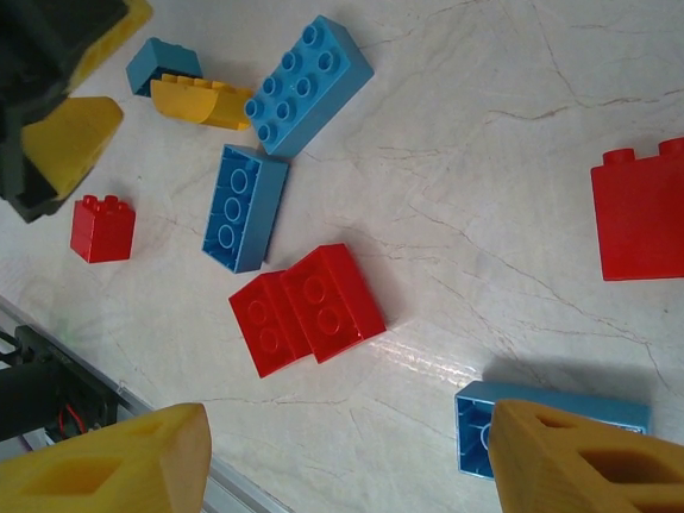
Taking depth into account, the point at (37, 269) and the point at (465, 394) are 467 mm apart.
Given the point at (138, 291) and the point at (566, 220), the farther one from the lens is the point at (138, 291).
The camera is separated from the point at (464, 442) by 183 mm.
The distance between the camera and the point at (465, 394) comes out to 181 mm.
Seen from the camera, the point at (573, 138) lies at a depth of 170 mm.
